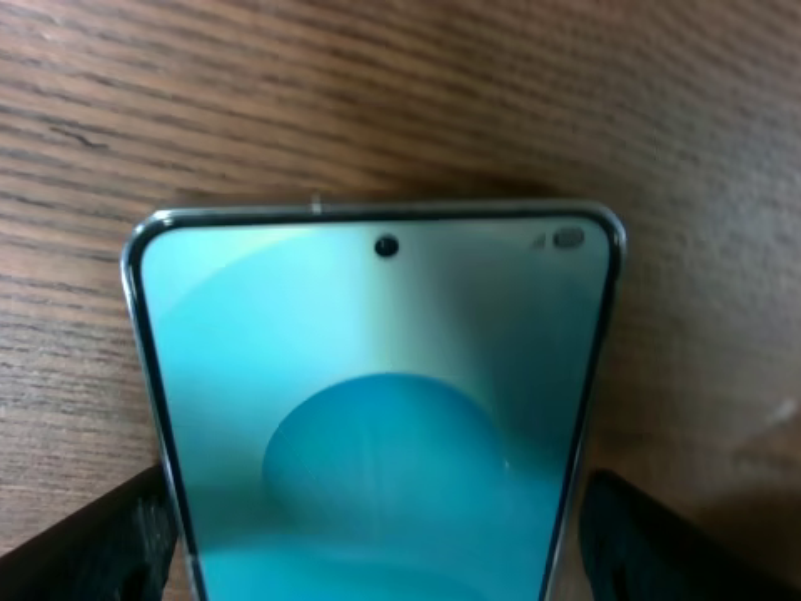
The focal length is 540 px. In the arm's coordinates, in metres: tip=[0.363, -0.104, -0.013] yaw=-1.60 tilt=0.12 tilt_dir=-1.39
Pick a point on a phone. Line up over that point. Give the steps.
Phone: at (369, 336)
Going straight down, the gripper lands at: (381, 493)
Error right in the picture: about -0.002 m
Error up in the picture: about 0.034 m
Picture right, in the arm's axes = (cos(yaw), sin(yaw)) = (cos(-1.60), sin(-1.60)) = (-0.029, -1.000)
Picture up, in the arm's axes = (-sin(yaw), cos(yaw)) = (1.000, -0.029)
Move = error right * picture right + error up * picture up = -0.002 * (-0.029, -1.000) + 0.034 * (1.000, -0.029) = (0.034, 0.001) m
Goal = tip + move = (0.363, -0.104) + (0.034, 0.001) = (0.397, -0.103) m
Length of the move = sqrt(0.034^2 + 0.001^2) = 0.034 m
Lined up already (within 0.02 m)? 0.034 >= 0.02, so no
